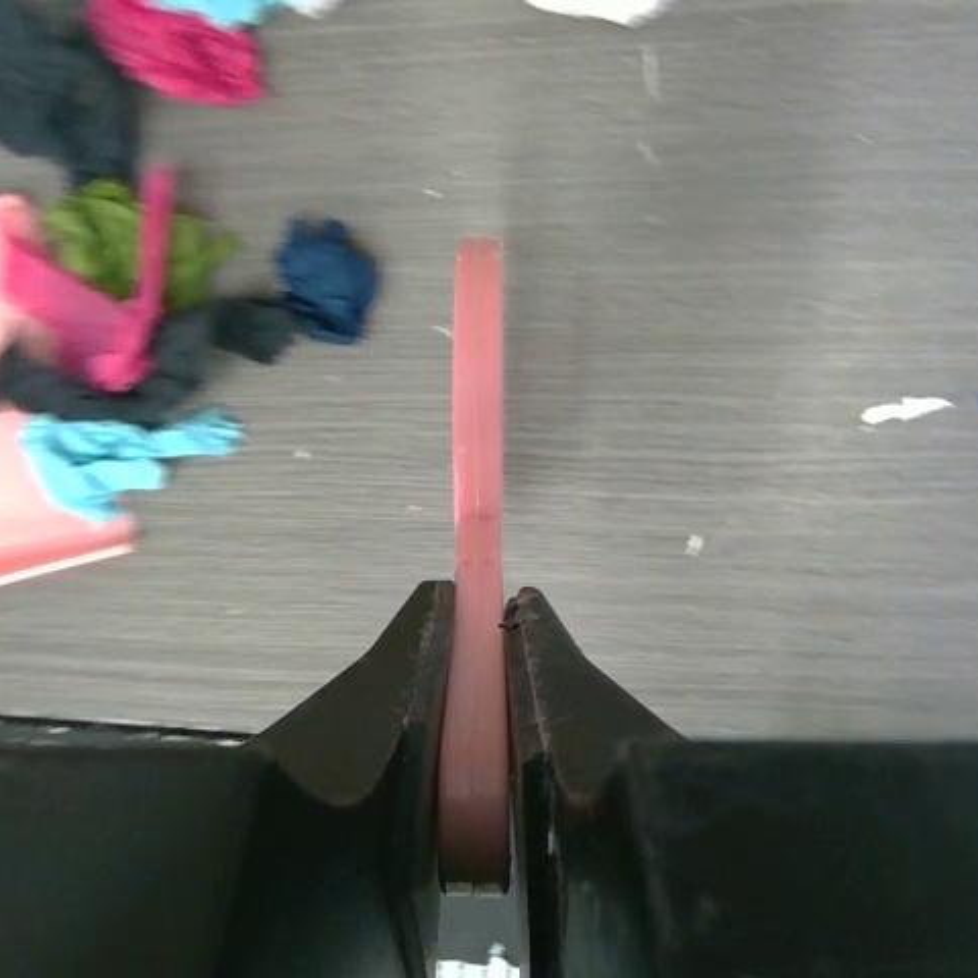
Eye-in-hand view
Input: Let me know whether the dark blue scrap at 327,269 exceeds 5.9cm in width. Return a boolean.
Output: false
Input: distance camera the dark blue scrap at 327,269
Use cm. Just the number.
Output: 31.9
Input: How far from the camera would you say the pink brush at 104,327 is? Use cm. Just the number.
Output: 33.1
